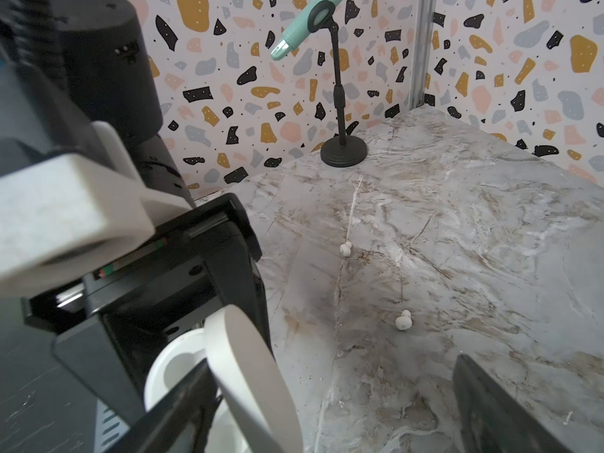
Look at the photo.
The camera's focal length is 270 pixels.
how far left-right is the white earbuds near [402, 320] relative to the hand
8.6 centimeters to the right
The white earbuds near [402, 320]: still ahead of the fingertips after they advance 30 centimeters in the direction they face? Answer yes or no.
no
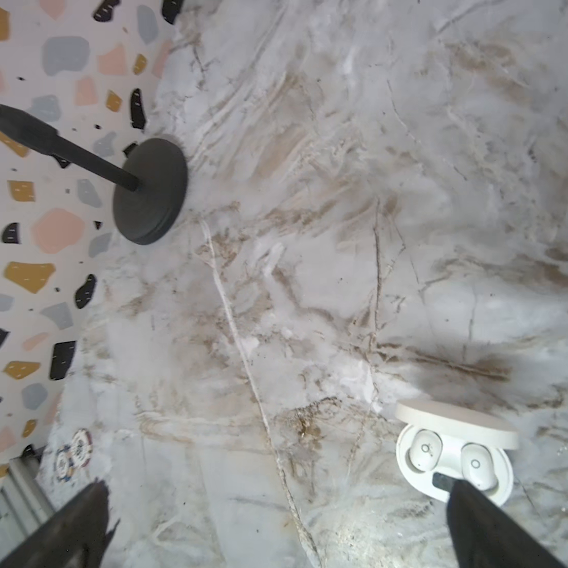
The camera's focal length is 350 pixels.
how far left-right is the white case near [460, 421] relative to the hand
8.7 centimeters to the right
The white case near [460, 421]: still ahead of the fingertips after they advance 15 centimeters in the direction they face? Answer yes or no.
no
